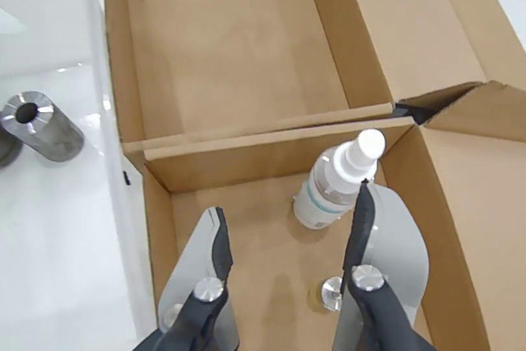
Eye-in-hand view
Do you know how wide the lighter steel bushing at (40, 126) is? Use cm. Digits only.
3.7
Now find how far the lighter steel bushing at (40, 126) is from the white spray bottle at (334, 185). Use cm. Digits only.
22.4
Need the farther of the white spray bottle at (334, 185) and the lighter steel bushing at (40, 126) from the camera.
lighter steel bushing
